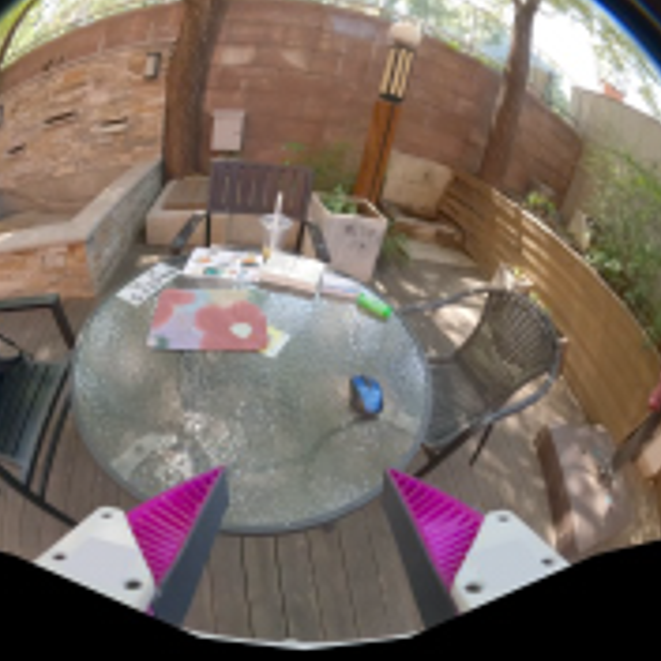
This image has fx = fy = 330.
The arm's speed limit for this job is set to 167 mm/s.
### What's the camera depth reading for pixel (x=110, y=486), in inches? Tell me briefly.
The camera is 35 in from pixel (x=110, y=486).

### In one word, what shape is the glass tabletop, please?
Round

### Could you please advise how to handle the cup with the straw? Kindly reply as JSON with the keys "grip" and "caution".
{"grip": "gentle, around the sides", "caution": "keep it upright to avoid spilling"}

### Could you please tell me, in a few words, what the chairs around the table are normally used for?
Sitting on

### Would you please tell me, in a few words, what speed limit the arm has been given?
167 mm/s

